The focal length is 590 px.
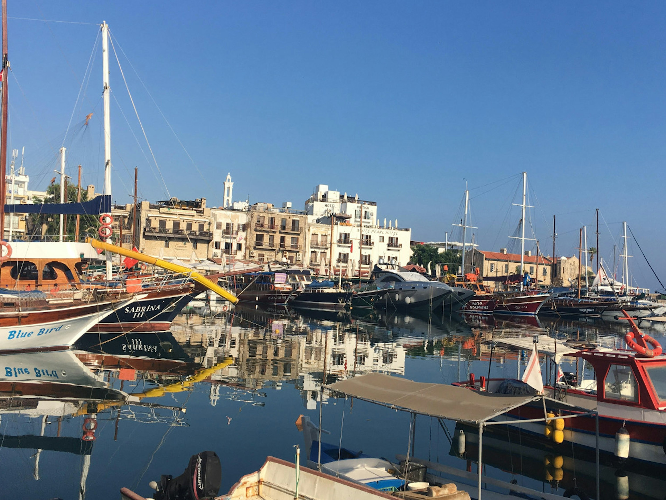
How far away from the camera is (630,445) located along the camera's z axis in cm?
1282

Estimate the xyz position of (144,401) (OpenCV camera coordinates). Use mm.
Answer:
(-5698, 4598, 18335)

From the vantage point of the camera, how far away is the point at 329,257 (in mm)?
75327

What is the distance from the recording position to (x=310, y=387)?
69.6ft

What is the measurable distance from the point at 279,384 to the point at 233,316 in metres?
28.1

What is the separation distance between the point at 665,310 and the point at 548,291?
12.1 meters

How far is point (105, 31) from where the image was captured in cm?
3199

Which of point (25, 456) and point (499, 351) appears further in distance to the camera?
point (499, 351)

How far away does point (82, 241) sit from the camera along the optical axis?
4743 cm

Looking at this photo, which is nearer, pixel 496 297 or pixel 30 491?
pixel 30 491

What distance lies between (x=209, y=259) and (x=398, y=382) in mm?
60145

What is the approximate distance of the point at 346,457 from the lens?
1210 centimetres

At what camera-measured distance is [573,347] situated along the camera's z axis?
16.5 m

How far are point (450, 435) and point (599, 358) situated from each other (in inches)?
187

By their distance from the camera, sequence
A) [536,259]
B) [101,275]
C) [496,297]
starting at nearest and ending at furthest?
[101,275] < [496,297] < [536,259]

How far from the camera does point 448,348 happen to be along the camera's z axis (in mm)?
33950

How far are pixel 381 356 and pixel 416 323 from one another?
2079 cm

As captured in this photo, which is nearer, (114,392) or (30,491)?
(30,491)

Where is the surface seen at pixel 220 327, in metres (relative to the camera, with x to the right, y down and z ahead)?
(-7.47, 5.19, 39.88)

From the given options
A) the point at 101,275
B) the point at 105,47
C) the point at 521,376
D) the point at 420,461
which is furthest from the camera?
the point at 101,275

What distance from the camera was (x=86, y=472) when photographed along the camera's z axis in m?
12.5

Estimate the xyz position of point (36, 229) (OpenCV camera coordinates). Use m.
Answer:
(-18.77, -1.33, 38.50)

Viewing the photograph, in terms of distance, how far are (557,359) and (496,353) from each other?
16988mm
